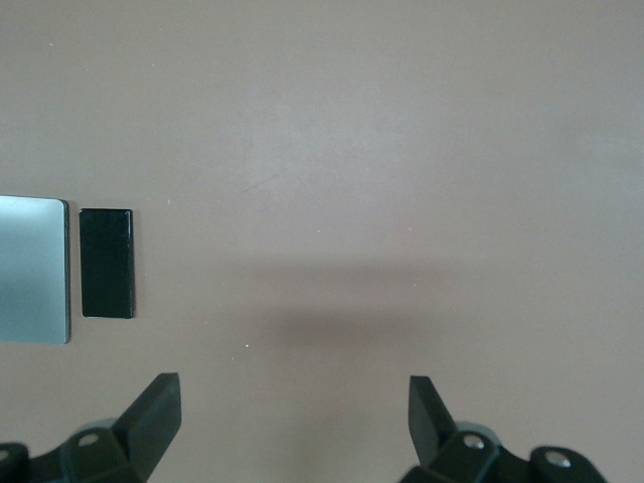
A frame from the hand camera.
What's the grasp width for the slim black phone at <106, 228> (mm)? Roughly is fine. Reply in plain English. The span of the slim black phone at <106, 228> from edge to edge is 76 mm.
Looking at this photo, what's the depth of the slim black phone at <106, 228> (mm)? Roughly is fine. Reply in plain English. The slim black phone at <106, 228> appears at a camera distance of 544 mm.
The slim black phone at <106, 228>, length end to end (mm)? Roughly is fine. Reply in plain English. The estimated length of the slim black phone at <106, 228> is 155 mm.
